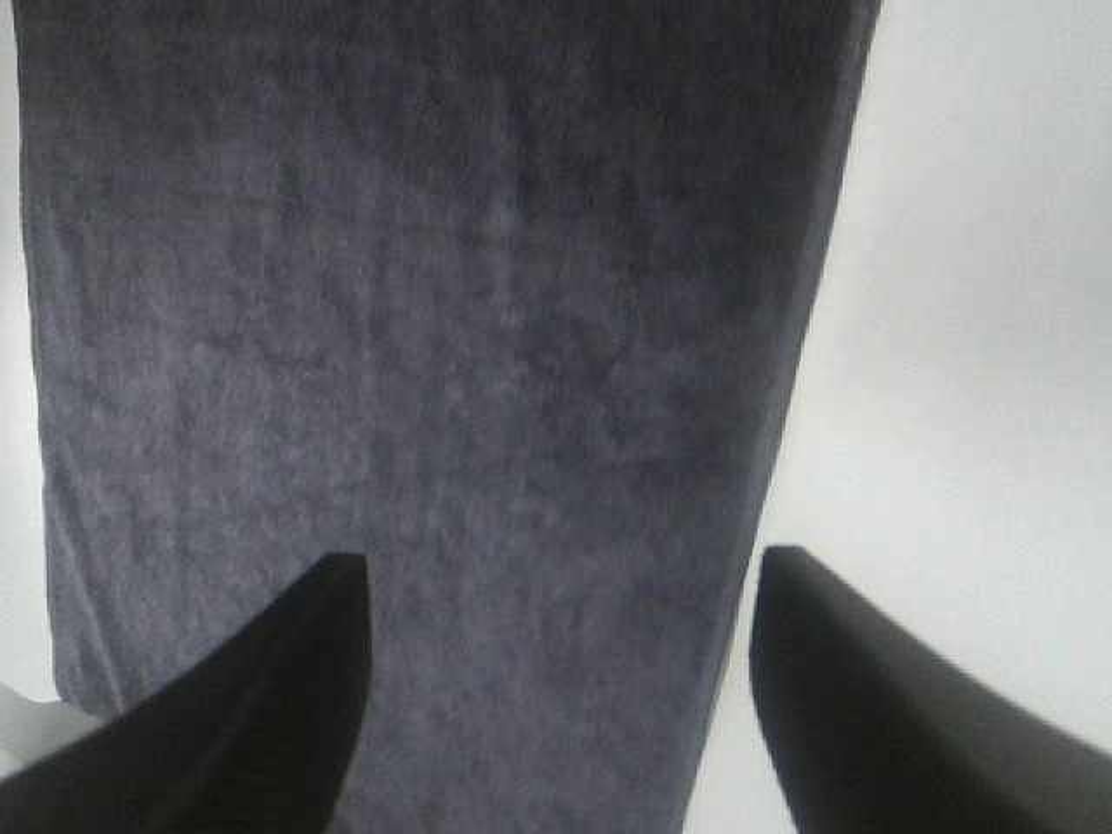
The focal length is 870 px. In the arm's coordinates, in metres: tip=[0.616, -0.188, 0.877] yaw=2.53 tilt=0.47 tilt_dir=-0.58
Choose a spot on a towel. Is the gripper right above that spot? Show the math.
Towel: at (436, 313)
Spot straight below the gripper: (774, 338)
Gap right in the picture ≈ -0.104 m
Gap up in the picture ≈ -0.006 m (as if seen from straight overhead; perspective puts the point's pixel above the landing spot)
Picture right, in the arm's axes = (cos(yaw), sin(yaw)) = (cos(2.53), sin(2.53)) = (-0.819, 0.574)
Picture up, in the arm's axes = (-sin(yaw), cos(yaw)) = (-0.574, -0.819)
Move = gap right × picture right + gap up × picture up = -0.104 × (-0.819, 0.574) + (-0.006) × (-0.574, -0.819) = (0.089, -0.055) m
Target = tip + move = (0.616, -0.188) + (0.089, -0.055) = (0.705, -0.243) m
Distance to move = √(0.089² + (-0.055)²) = 0.105 m
Lined up (within 0.02 m)? 0.105 ≥ 0.02, so no
